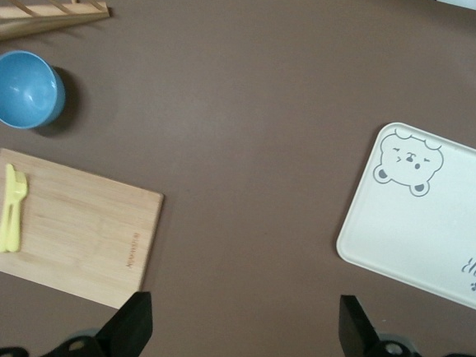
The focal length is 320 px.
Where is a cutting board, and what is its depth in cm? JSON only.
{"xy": [88, 224], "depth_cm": 60.6}
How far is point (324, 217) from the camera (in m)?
0.591
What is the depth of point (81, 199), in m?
0.603
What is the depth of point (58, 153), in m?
0.616
